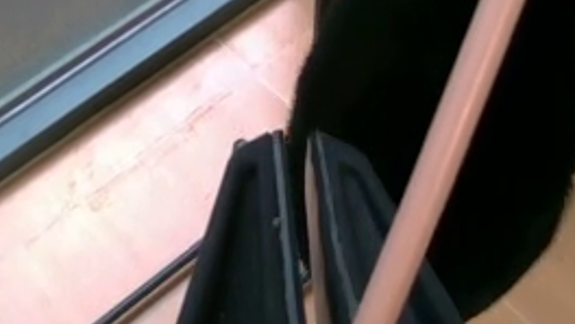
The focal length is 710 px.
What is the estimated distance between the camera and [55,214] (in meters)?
1.259

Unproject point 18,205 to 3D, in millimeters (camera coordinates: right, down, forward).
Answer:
(-489, 78, 1267)

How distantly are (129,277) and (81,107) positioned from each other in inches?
13.30

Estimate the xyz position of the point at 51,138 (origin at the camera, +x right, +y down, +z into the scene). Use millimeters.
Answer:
(-439, -46, 1303)

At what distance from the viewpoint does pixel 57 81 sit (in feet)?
4.306

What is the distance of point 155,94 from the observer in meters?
1.383

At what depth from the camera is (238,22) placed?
147.3 cm

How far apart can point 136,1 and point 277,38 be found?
292mm

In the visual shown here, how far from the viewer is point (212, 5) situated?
4.618 feet

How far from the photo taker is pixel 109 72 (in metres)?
1.329

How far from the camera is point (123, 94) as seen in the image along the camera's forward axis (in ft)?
4.523

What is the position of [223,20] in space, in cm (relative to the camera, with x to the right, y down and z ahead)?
(-12.8, -28.7, 143.6)

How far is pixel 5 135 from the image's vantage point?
4.158 feet

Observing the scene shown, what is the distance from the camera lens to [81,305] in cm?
117.7
